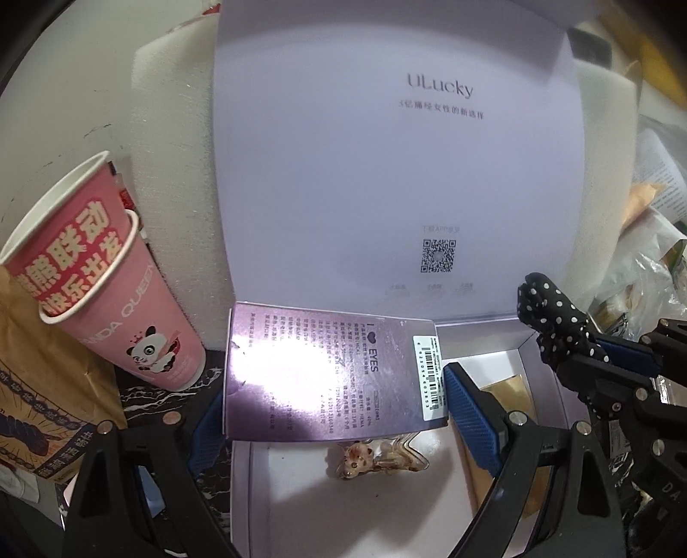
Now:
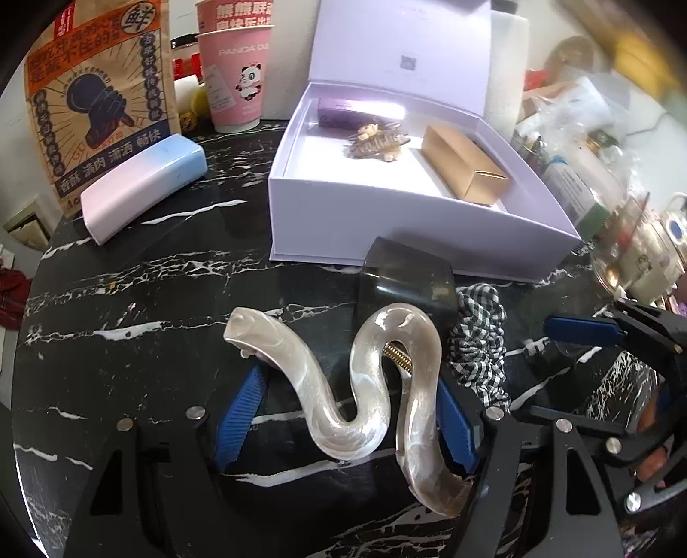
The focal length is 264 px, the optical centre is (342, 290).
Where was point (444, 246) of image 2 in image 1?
out of view
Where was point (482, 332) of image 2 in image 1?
out of view
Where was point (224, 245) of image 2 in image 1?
out of view
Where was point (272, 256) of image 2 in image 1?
out of view
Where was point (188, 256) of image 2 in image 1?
out of view
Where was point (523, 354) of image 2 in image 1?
out of view
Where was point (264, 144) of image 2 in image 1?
hidden
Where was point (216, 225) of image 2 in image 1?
out of view
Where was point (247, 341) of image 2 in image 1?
out of view
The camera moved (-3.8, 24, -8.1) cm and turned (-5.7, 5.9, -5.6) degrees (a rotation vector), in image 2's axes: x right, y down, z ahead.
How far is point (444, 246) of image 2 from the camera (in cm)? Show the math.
Same point in image 1: out of view, so can't triangulate
Depth ≈ 14.8 cm
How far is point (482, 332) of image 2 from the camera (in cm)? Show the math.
Same point in image 1: out of view, so can't triangulate
Depth ≈ 11.8 cm
